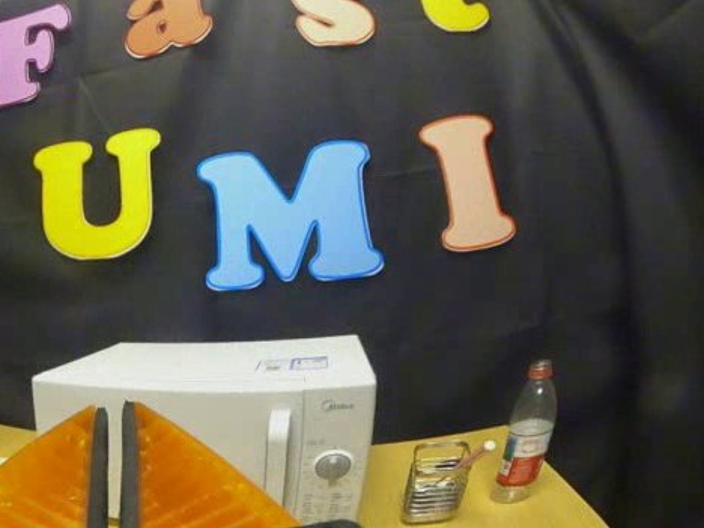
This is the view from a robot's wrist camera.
For this image, determine the depth of the spot at pixel (524, 292). Reply in plain English.
It's 97.5 centimeters away.
How far from the camera would you say the spot at pixel (364, 256) is? Reply in plain English.
Roughly 95.8 centimeters from the viewpoint.
From the camera, how far is the spot at pixel (406, 524)? Reply in plain English.
54.5 centimeters.
Checking: how far is the spot at pixel (406, 524) from the spot at pixel (42, 226)? Reply in plain English.
The distance is about 96.2 centimeters.
how far away is the spot at pixel (364, 256) from the spot at pixel (427, 438)
Reply in plain English.
It comes to 43.5 centimeters.
Roughly how far is the spot at pixel (456, 429) from the spot at pixel (524, 292) in the actual scene? Reply in plain English.
I get 32.4 centimeters.
